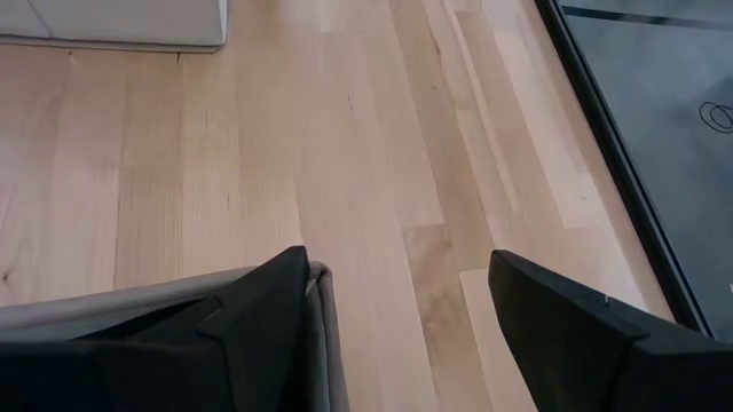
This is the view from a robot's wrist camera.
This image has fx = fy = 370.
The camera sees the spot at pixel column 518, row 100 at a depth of 458 mm.
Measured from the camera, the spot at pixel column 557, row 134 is 452 mm away.
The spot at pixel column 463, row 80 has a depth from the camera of 447 mm.
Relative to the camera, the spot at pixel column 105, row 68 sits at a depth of 338 mm.
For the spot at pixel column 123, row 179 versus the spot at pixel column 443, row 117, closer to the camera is the spot at pixel column 123, row 179.
